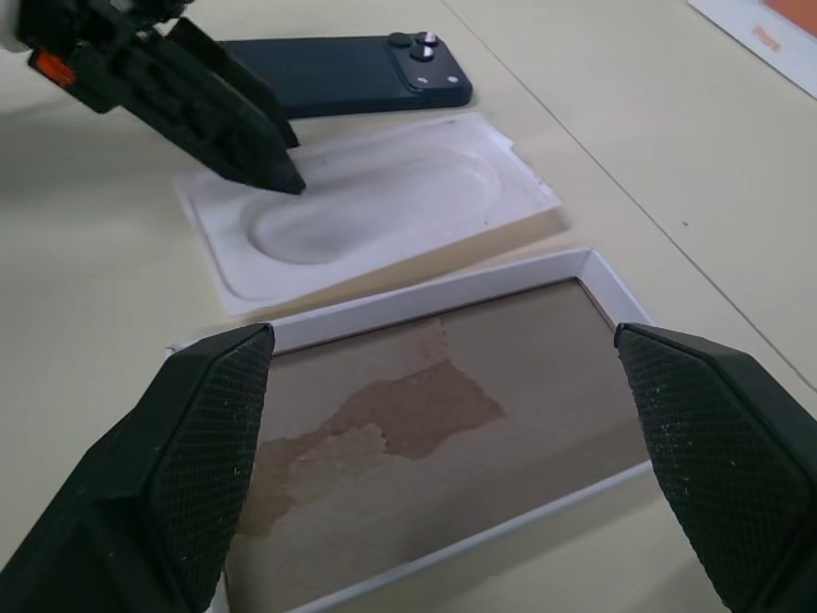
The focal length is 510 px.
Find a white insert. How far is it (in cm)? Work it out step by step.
Location: (392, 197)
Opposite edges: (204, 248), (521, 160)
Size in the image = sqrt((521 - 204)^2 + (248 - 160)^2) = 329 px
Physical size ≈ 17.2 cm
Distance from the camera = focal length * physical size / size in the image = 510 * 17.2 / 329 = 26.7 cm
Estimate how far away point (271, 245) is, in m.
0.23
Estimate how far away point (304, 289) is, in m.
0.22
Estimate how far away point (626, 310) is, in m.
0.22
